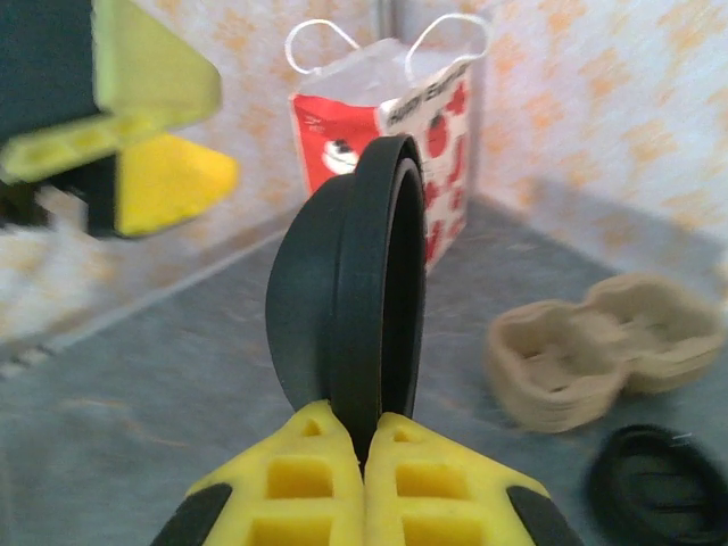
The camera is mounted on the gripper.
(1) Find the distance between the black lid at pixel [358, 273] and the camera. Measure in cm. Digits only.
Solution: 8.0
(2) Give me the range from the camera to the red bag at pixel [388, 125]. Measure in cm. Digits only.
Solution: 40.7
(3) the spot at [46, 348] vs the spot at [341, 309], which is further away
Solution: spot at [46, 348]
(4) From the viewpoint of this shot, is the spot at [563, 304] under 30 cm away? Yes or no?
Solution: no
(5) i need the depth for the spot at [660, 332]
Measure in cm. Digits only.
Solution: 45.0
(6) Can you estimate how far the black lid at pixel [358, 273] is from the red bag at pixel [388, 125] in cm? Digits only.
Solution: 35.3
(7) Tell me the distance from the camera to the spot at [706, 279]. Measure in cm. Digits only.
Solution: 52.8
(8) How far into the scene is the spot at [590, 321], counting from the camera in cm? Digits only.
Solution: 41.6
